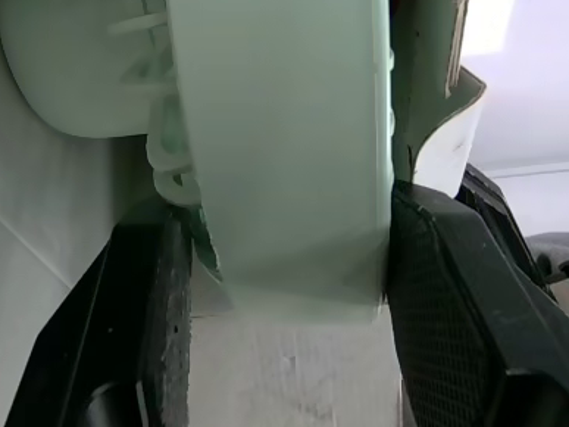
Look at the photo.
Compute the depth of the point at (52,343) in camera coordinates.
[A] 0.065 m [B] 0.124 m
A
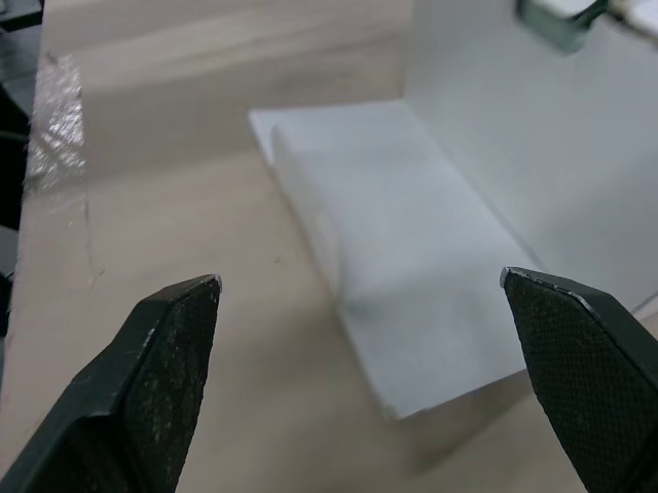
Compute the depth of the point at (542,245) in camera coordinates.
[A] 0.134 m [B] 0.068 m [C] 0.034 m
A
